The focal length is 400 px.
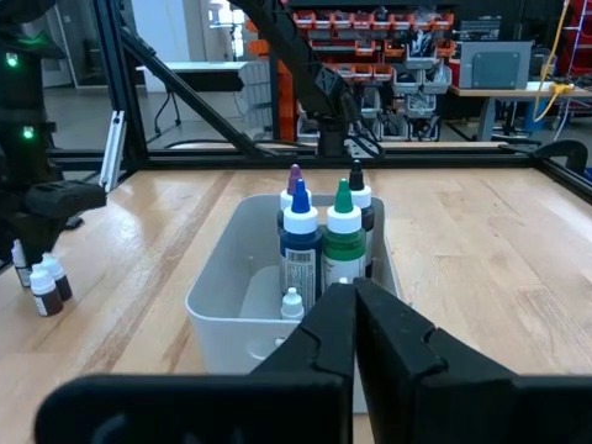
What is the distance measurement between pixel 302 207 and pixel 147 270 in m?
0.21

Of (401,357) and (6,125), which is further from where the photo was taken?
(6,125)

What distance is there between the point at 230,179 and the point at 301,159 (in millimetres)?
132

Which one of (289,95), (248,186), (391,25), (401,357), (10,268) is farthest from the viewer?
(289,95)

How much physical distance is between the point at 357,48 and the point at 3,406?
217.7cm

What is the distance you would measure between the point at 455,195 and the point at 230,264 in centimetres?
39.4

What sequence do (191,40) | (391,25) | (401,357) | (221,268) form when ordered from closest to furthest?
(401,357), (221,268), (391,25), (191,40)

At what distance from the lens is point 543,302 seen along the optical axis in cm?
35.3

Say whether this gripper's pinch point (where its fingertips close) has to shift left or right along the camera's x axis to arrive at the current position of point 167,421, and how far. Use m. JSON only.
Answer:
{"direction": "left", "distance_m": 0.027}

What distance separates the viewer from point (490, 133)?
2.42 meters

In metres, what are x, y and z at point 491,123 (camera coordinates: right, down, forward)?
(1.191, -0.597, 2.374)

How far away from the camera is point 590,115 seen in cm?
361.1

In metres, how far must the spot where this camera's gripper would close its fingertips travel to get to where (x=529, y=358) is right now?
0.26

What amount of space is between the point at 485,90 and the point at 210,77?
3132 mm

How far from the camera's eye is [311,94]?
65.2 cm

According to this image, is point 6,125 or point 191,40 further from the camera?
point 191,40

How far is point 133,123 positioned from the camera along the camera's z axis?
71.6 centimetres

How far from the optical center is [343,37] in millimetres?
2125

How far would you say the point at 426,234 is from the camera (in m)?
0.48

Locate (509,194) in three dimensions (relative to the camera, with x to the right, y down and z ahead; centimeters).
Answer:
(32.1, -4.2, 58.4)

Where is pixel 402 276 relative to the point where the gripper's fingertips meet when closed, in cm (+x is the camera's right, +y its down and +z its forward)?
(9.3, 3.7, 29.2)

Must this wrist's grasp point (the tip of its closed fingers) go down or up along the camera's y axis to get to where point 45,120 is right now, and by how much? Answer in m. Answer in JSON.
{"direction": "up", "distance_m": 0.110}

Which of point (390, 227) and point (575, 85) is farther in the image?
point (575, 85)

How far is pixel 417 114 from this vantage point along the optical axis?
7.032 feet

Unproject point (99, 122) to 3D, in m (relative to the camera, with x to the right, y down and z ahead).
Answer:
(-1.835, -0.928, 3.811)

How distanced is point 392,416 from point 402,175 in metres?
0.64

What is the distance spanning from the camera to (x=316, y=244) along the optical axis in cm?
32.1
